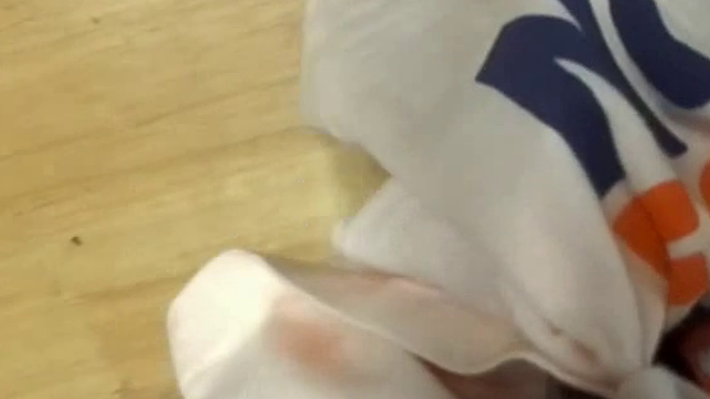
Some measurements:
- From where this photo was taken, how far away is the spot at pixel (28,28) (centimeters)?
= 40.2
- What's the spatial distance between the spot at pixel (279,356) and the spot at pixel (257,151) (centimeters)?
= 24.4
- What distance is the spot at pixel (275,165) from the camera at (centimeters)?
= 40.3
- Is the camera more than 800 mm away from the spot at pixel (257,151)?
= no
